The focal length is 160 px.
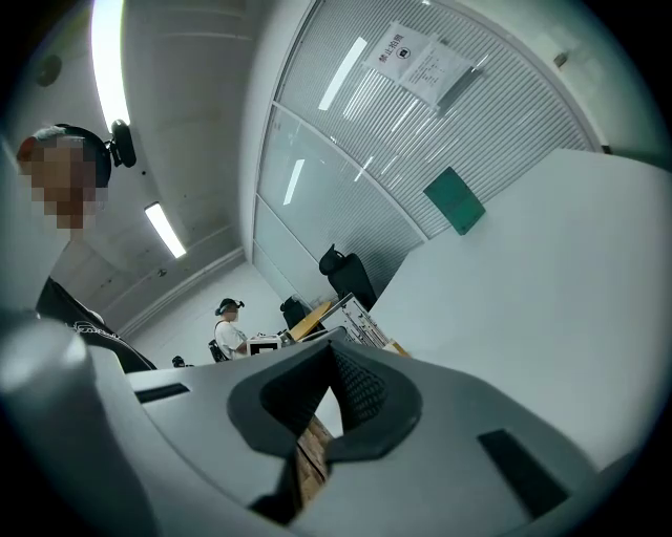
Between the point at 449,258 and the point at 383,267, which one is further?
the point at 383,267

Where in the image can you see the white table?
(525,295)

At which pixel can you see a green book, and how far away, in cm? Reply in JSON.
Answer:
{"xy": [454, 202], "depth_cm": 54.8}

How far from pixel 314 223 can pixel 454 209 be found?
120.7 cm

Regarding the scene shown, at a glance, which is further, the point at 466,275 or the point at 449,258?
the point at 449,258

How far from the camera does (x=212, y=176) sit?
7.398 ft

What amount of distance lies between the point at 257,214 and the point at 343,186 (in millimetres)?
1620

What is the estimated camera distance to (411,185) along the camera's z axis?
800mm

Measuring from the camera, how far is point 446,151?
587 mm

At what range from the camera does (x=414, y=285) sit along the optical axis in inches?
23.46

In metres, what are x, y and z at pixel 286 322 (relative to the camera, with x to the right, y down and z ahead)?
(-1.129, 1.384, 3.494)

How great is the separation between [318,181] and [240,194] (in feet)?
5.468

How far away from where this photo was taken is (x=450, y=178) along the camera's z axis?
1.749 ft

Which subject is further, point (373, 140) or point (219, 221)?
point (219, 221)

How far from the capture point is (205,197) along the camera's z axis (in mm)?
2454

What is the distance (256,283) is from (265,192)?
2483 millimetres

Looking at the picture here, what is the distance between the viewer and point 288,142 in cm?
115.4

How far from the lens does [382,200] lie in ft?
3.197

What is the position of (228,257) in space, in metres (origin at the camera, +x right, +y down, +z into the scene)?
(-2.382, -0.131, 3.182)
